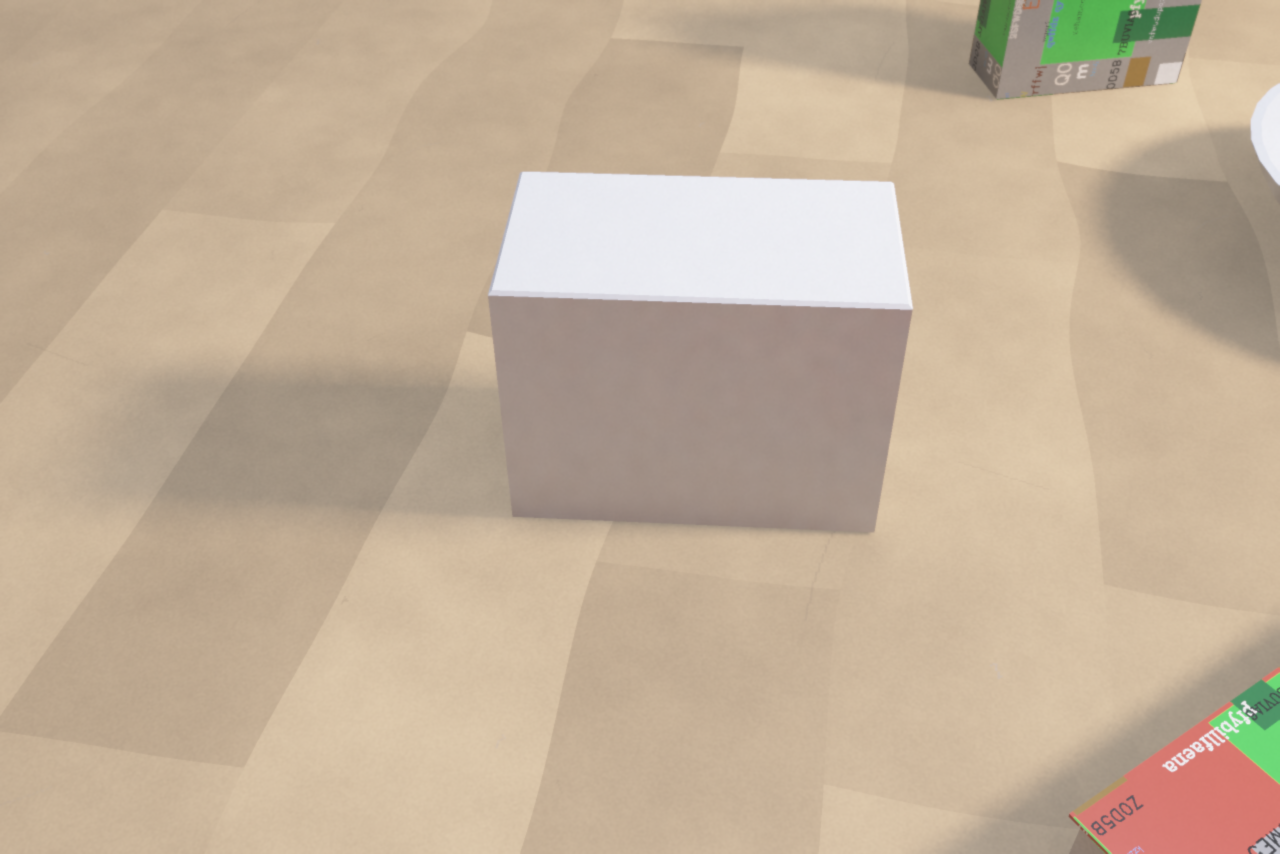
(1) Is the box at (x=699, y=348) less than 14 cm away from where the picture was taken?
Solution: No
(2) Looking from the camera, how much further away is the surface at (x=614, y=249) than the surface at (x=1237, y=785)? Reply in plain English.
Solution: Along the depth axis, the surface at (x=614, y=249) lies beyond the surface at (x=1237, y=785) by 4.7 cm.
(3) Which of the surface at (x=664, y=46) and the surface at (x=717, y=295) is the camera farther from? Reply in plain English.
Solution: Measured from the camera, the farther of the surface at (x=664, y=46) and the surface at (x=717, y=295) is the surface at (x=664, y=46).
